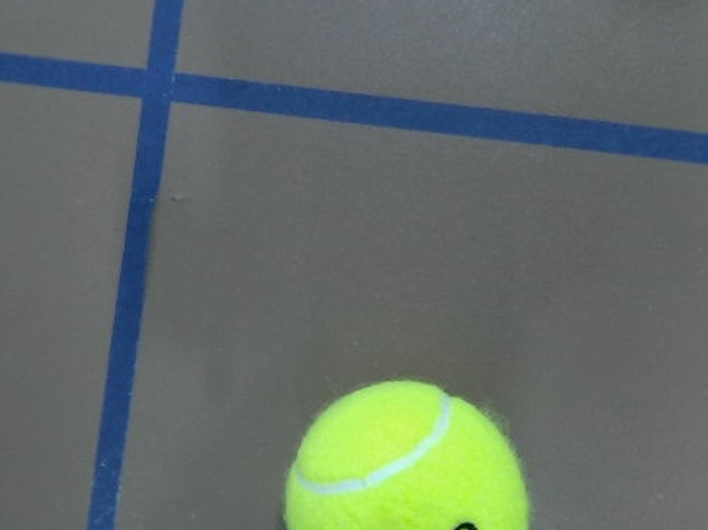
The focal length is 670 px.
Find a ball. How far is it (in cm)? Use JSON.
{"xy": [409, 506], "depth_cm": 16.7}
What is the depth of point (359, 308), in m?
0.23
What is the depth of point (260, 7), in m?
0.23
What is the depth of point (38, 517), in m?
0.24
